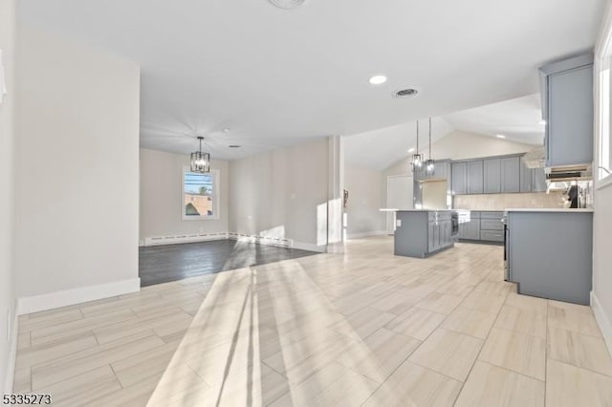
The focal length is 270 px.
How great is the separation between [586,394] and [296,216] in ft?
17.3

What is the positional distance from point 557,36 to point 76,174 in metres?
4.46

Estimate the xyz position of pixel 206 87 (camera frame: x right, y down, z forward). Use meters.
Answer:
(-1.27, -1.47, 3.39)

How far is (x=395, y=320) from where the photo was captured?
7.13 ft

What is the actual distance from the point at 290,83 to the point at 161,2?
61.8 inches

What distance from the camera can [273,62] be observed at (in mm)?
2801

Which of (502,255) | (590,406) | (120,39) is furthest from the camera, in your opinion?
(502,255)

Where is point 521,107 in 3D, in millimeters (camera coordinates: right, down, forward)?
(4114, -1834, 5102)

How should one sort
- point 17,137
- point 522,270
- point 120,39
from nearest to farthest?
point 17,137, point 120,39, point 522,270

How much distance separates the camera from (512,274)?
2.94 meters

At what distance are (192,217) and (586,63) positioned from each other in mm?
7978

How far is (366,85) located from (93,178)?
10.3 ft

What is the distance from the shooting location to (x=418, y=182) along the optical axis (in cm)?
941

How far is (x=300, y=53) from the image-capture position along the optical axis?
2629mm

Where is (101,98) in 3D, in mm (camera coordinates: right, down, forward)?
(-2016, -1034, 2641)

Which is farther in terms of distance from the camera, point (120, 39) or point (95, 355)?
point (120, 39)

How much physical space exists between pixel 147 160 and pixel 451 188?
8667 millimetres

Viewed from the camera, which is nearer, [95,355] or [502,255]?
[95,355]

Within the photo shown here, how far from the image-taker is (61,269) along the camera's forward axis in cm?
239

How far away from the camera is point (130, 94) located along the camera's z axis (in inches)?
111

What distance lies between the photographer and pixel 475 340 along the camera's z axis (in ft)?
6.08

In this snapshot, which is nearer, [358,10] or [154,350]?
[154,350]

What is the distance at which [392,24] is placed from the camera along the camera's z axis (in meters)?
2.21
